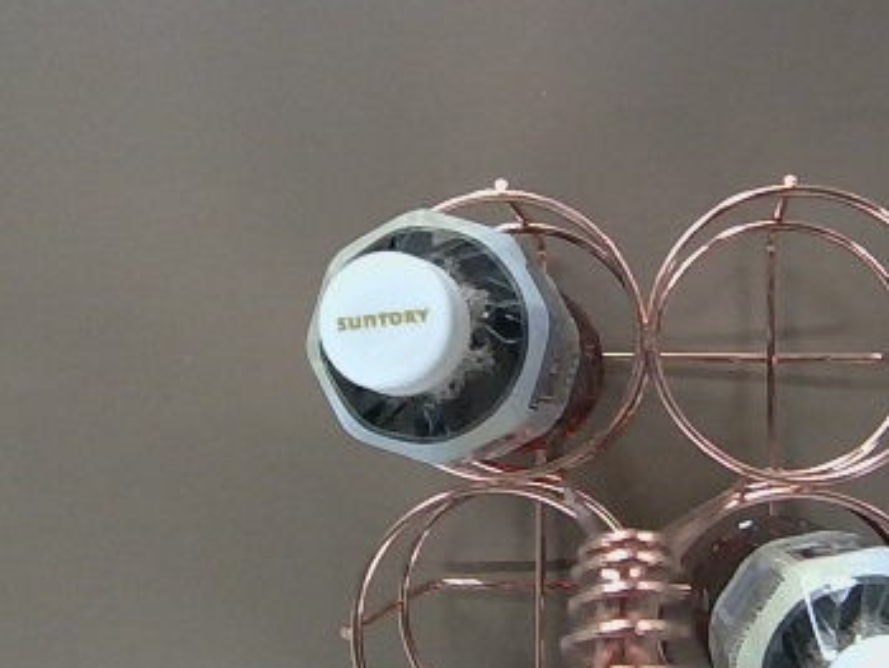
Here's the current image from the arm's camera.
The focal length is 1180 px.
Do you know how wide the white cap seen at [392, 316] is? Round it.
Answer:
To fit around the white cap seen at [392, 316], the fingers should spread 0.03 meters.
